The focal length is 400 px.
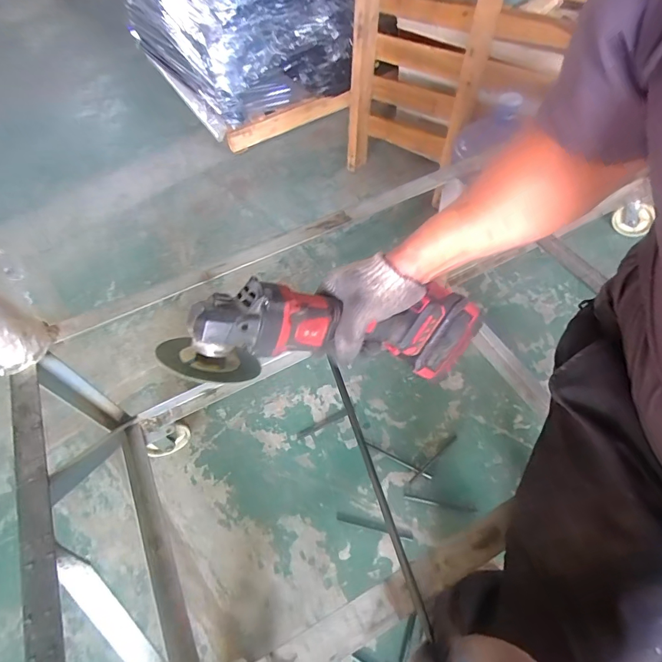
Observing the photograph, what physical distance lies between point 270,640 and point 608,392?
0.839 m

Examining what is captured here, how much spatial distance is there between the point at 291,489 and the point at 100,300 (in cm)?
92.0

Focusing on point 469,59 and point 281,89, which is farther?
point 281,89

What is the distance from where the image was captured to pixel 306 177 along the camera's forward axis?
1788mm

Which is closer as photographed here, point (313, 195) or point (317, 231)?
point (317, 231)

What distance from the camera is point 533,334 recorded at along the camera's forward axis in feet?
4.285

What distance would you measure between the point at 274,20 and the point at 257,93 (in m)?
0.272

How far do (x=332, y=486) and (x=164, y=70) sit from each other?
82.05 inches

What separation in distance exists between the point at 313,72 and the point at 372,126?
1.397 feet

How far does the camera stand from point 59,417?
3.769 feet

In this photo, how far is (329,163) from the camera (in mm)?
1853

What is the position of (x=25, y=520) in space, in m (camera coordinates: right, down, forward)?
(-0.381, 0.236, 0.498)

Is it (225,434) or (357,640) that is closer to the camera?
(357,640)

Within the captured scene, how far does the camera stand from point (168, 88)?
2033mm

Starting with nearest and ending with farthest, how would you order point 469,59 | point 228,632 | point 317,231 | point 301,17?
point 317,231
point 228,632
point 469,59
point 301,17

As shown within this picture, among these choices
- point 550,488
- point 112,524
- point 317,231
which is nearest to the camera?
point 550,488

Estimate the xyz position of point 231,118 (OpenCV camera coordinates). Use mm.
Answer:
(-427, -913, 1721)

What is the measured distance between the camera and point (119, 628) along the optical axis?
0.560 metres

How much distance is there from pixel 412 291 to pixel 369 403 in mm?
756

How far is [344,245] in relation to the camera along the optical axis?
1.513m

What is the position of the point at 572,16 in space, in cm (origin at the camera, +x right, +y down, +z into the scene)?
(77.1, -100.4, 127.9)

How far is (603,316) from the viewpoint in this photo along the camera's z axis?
0.436 metres

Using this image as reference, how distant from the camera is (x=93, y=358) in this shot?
1.213m
